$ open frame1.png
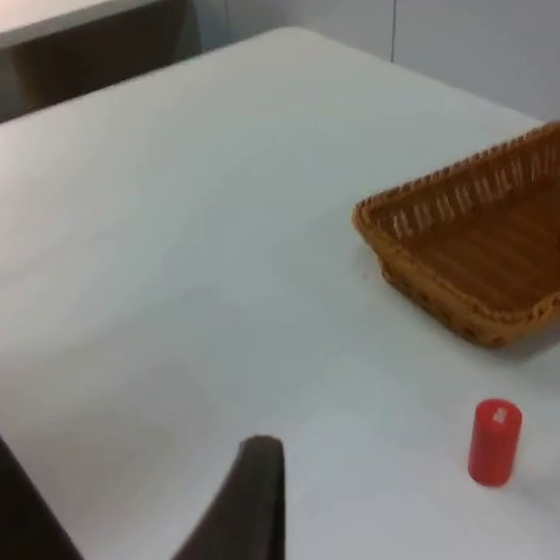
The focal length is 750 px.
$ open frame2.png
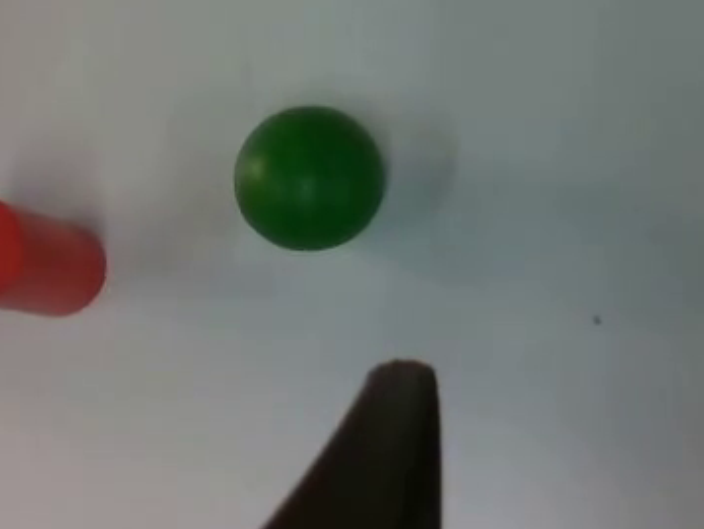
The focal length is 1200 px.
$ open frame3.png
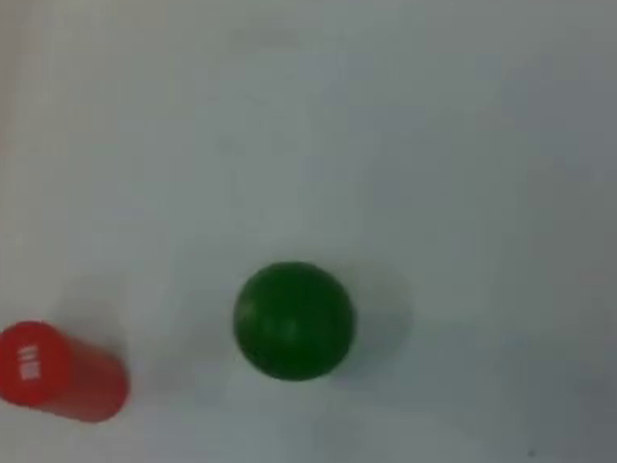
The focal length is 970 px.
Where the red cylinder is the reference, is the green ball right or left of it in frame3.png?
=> Right.
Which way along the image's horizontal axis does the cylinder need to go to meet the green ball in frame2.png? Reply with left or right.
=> Right.
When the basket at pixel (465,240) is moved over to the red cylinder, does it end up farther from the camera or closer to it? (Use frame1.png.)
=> Closer.
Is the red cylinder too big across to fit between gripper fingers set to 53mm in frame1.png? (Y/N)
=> N.
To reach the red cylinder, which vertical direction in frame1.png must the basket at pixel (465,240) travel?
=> Down.
